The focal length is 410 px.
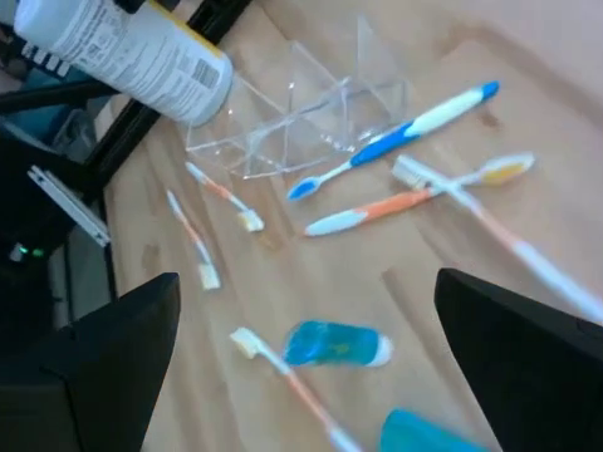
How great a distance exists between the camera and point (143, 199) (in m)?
0.554

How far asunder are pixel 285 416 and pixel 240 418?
0.050 m

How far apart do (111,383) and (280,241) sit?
0.308m

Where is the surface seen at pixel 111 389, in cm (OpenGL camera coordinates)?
(-3.3, -2.9, -6.9)

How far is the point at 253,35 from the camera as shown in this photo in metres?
0.497

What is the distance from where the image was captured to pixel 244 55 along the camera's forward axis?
1.632 feet

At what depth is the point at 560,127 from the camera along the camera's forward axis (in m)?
0.260

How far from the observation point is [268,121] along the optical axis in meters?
0.433

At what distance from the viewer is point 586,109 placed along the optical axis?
254 mm

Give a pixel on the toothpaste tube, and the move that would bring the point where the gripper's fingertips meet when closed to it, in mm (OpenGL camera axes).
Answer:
[332, 343], offset (13, -47, -118)

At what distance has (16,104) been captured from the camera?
501mm

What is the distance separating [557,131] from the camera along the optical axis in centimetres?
26.1

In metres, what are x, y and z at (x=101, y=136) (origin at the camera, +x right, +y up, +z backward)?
(-0.349, 0.156, -0.689)

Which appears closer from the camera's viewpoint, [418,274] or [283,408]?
[418,274]

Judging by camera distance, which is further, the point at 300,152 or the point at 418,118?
the point at 300,152

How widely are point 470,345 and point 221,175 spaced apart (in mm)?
391

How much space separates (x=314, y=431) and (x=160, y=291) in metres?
0.258

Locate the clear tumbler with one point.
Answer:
(305, 107)
